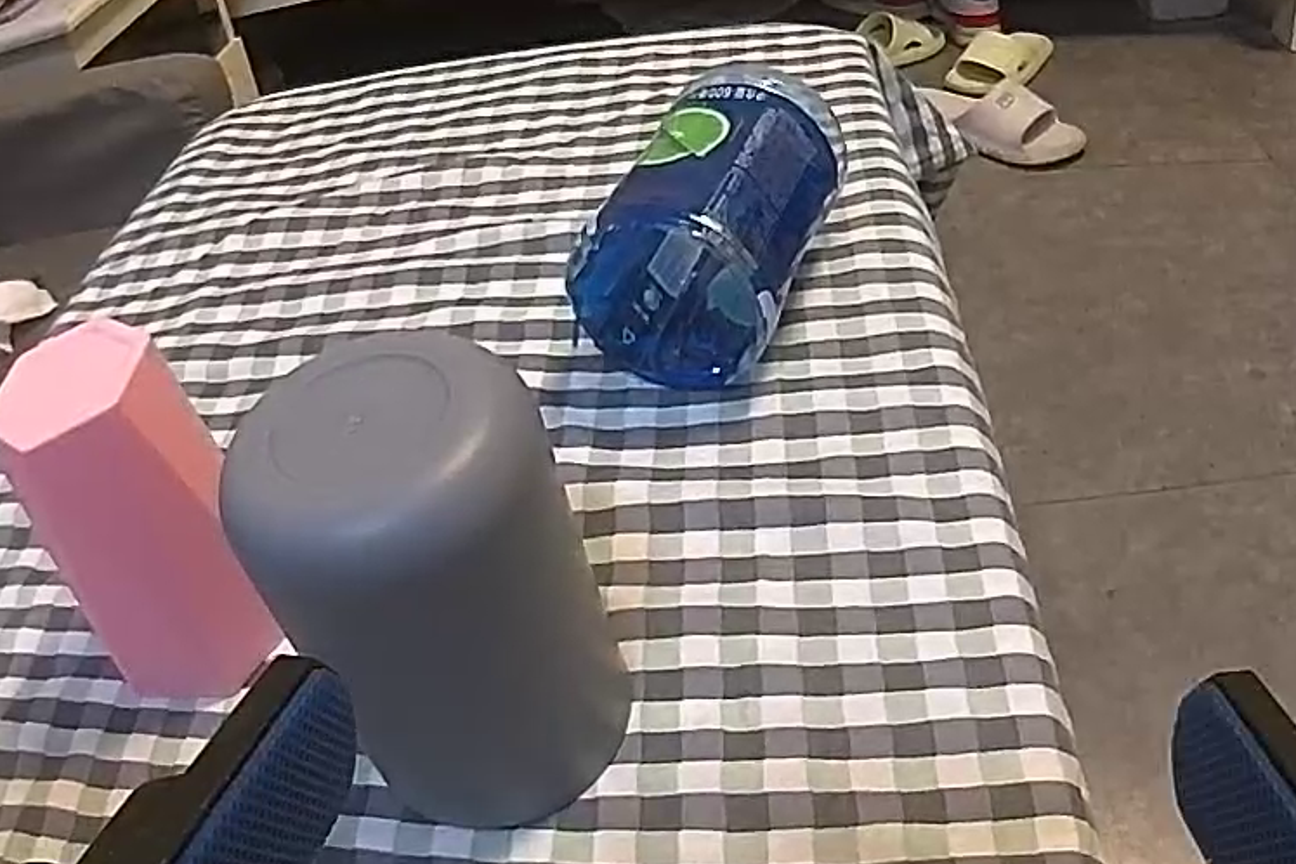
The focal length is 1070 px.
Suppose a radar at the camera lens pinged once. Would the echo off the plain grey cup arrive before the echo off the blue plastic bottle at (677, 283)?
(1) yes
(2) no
(1)

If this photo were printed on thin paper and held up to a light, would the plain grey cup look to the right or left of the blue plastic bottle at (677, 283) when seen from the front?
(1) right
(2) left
(2)

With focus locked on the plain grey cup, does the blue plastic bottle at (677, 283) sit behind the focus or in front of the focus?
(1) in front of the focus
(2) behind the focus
(2)

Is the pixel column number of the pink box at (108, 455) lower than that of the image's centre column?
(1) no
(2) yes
(2)

